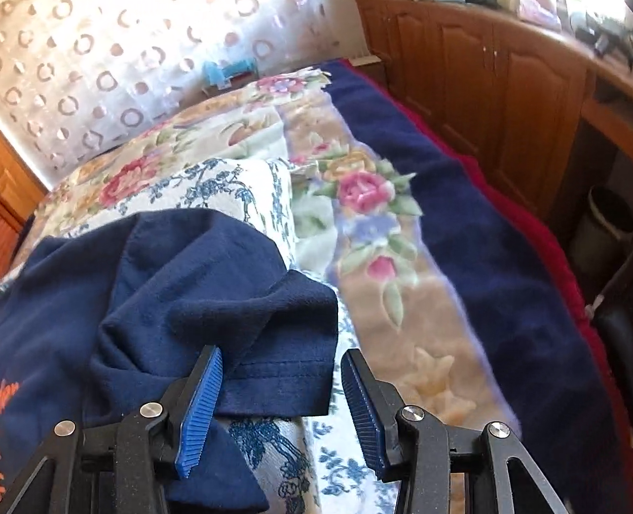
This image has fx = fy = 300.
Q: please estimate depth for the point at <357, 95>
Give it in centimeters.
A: 82.8 centimeters
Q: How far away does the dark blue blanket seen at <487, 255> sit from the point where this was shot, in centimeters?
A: 42.3 centimeters
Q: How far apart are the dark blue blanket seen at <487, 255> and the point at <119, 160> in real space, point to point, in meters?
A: 1.250 meters
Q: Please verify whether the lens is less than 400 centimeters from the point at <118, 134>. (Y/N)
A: Y
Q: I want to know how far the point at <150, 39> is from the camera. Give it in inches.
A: 48.4 inches
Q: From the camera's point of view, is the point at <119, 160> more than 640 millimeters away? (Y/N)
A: Y
